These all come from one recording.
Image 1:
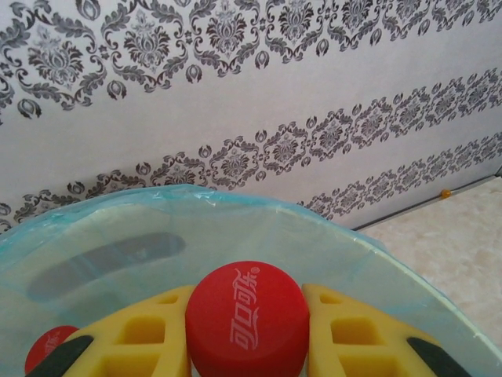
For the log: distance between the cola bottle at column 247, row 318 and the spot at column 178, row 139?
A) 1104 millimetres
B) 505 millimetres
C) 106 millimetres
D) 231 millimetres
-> D) 231 millimetres
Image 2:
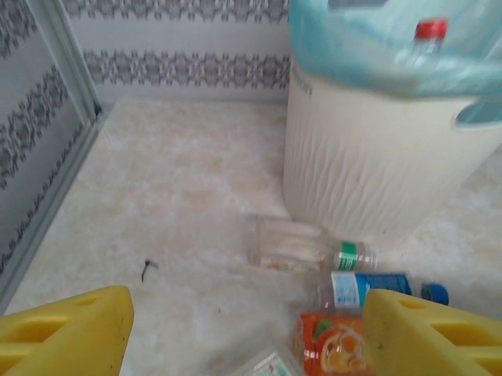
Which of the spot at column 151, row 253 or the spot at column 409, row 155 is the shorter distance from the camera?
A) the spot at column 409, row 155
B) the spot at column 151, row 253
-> A) the spot at column 409, row 155
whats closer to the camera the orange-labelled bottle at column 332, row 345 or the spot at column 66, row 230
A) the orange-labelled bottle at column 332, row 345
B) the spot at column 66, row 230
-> A) the orange-labelled bottle at column 332, row 345
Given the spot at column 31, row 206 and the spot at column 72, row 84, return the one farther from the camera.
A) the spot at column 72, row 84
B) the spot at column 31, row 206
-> A) the spot at column 72, row 84
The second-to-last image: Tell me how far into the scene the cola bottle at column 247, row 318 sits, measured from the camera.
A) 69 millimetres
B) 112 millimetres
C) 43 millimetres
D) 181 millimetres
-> A) 69 millimetres
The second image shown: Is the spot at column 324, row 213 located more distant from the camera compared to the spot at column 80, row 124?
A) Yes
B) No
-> B) No
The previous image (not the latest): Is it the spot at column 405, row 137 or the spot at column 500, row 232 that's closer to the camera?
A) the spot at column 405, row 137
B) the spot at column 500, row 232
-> A) the spot at column 405, row 137
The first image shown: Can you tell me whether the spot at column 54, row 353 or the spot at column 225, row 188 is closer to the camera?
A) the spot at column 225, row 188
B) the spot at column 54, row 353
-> B) the spot at column 54, row 353
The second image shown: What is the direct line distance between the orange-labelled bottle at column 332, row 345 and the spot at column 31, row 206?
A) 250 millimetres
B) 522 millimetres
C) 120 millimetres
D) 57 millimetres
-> B) 522 millimetres
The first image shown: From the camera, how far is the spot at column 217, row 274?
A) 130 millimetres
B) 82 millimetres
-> B) 82 millimetres
